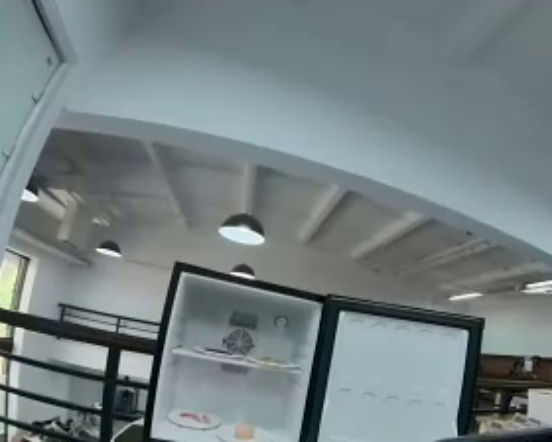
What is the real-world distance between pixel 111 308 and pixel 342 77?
5693mm

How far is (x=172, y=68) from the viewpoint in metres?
2.020

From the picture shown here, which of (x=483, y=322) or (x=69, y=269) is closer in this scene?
(x=483, y=322)

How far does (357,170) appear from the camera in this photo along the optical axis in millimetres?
1918

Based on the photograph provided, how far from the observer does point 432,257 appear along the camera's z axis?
15.670 ft

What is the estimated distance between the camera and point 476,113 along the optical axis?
2.363 meters

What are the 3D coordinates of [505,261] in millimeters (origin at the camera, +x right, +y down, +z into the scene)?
(3997, 533, 4241)

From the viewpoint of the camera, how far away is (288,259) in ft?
18.037

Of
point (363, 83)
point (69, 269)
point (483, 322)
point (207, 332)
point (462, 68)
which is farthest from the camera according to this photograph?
point (69, 269)

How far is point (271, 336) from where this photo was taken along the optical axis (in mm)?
931

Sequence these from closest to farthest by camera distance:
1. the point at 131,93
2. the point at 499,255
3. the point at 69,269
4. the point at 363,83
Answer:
the point at 131,93 → the point at 363,83 → the point at 499,255 → the point at 69,269

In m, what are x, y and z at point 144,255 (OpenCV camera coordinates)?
(-2.614, 0.603, 5.907)

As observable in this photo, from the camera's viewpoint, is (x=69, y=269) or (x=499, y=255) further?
(x=69, y=269)

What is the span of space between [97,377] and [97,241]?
4.557 metres

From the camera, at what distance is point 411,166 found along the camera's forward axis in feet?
6.627

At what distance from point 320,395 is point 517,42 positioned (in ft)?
10.071

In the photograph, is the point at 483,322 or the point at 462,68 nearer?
the point at 483,322

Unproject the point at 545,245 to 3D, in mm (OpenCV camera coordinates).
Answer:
(2394, 91, 2026)

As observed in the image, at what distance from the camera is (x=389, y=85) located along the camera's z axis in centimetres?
226.5

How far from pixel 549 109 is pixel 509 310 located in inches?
155.78

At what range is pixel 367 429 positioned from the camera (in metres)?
0.577

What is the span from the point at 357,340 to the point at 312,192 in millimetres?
4163

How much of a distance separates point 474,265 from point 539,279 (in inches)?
52.50
